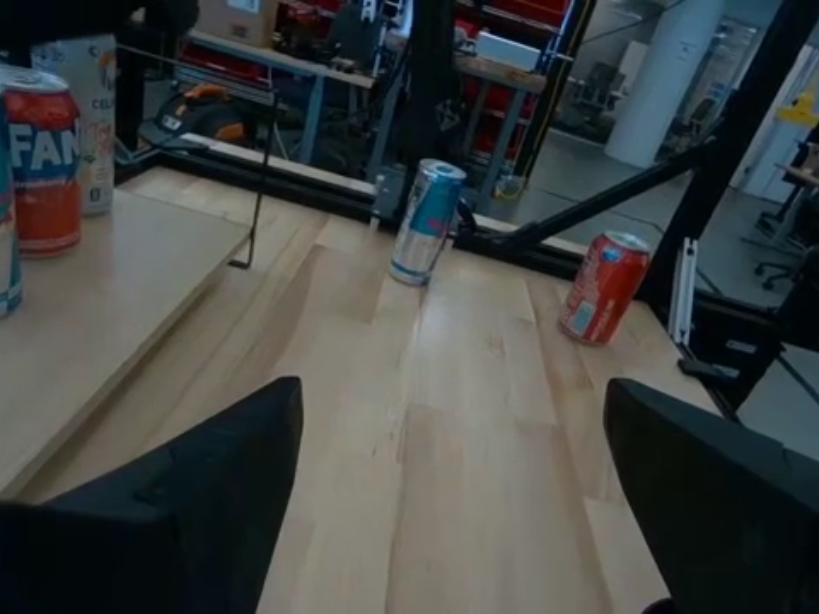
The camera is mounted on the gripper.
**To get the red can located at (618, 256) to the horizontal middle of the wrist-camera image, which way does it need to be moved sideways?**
Left

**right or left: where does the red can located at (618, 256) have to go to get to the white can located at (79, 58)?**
Left

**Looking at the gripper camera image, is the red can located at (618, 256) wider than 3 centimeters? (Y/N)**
Y

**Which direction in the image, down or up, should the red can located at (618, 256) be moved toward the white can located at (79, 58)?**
Up

